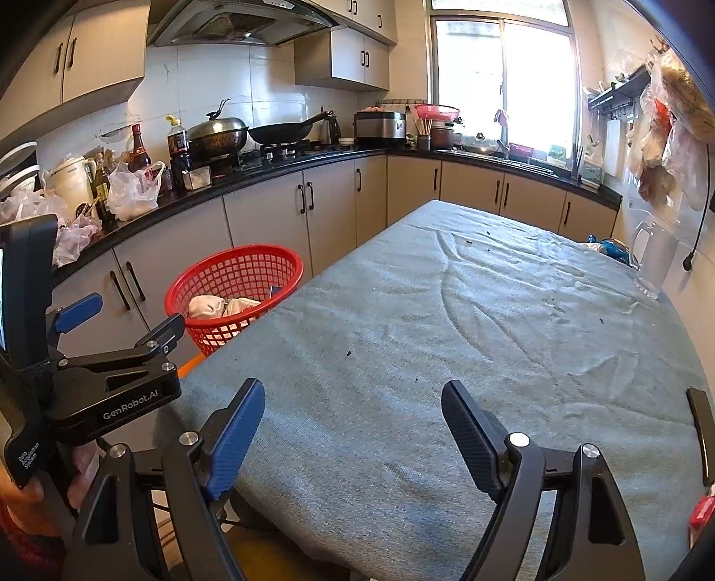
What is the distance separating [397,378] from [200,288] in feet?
1.159

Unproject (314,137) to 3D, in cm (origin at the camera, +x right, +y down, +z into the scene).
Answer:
(-25.9, -117.3, 160.8)

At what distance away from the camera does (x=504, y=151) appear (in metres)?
1.409

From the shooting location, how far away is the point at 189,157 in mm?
718

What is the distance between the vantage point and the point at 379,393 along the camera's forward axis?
0.207m

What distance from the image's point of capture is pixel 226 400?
0.646 ft

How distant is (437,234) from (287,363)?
14.32 inches

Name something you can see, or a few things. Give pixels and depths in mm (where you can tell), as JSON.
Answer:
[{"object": "basket", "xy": [233, 271], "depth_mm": 440}, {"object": "glass pitcher", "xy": [652, 258]}, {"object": "grey cloth-covered table", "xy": [446, 340], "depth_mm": 255}, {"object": "blue bag", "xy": [607, 246]}]

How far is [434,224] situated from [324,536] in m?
0.524

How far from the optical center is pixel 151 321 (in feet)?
2.193

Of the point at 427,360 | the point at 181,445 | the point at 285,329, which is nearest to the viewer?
the point at 181,445

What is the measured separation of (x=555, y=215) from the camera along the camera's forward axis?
1111mm

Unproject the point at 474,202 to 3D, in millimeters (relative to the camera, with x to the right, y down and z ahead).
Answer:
(698, -601, 1369)

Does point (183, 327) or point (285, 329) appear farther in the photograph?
point (285, 329)

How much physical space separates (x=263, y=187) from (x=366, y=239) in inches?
34.00

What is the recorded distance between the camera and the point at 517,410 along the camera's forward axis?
0.185m

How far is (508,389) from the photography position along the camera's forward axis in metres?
0.202

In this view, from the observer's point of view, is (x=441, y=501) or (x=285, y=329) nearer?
(x=441, y=501)
